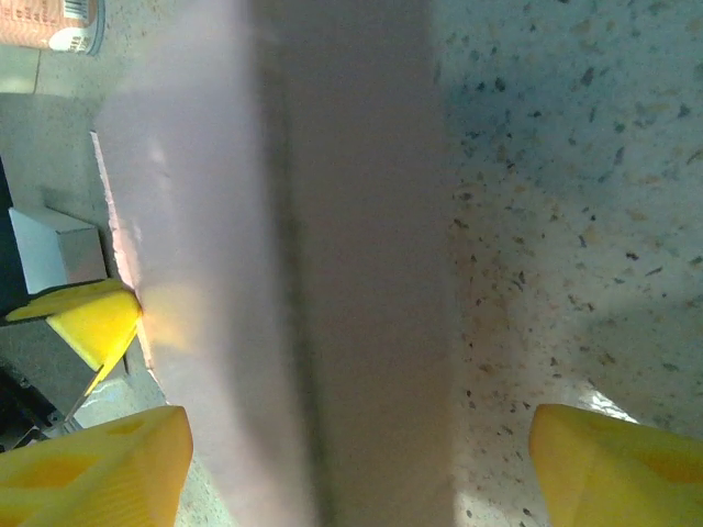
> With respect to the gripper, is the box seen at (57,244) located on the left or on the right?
left
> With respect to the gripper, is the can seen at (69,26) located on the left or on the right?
left
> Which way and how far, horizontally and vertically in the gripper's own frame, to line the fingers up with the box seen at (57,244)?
226 millimeters left, then 54 millimeters down
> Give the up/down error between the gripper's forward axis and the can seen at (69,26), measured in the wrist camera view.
88 millimeters up
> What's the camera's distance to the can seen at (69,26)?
245 millimeters
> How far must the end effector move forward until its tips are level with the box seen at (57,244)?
228 millimeters
